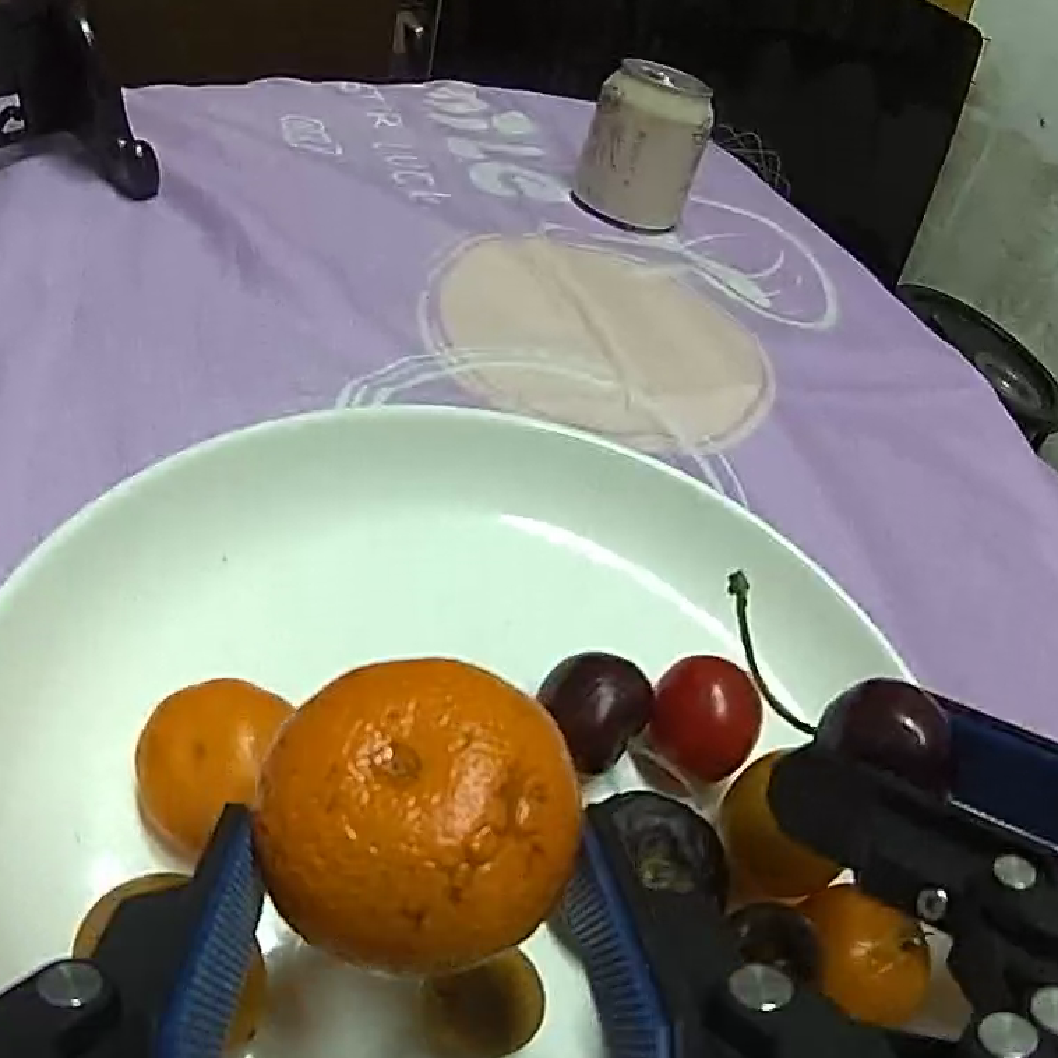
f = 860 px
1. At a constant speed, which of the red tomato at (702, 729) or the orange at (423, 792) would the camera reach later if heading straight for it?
The red tomato.
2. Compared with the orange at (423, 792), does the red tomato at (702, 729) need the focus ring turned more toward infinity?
Yes.
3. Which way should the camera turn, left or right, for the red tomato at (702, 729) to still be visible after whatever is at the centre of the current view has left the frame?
Right.
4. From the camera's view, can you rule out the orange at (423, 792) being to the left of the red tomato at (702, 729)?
No.
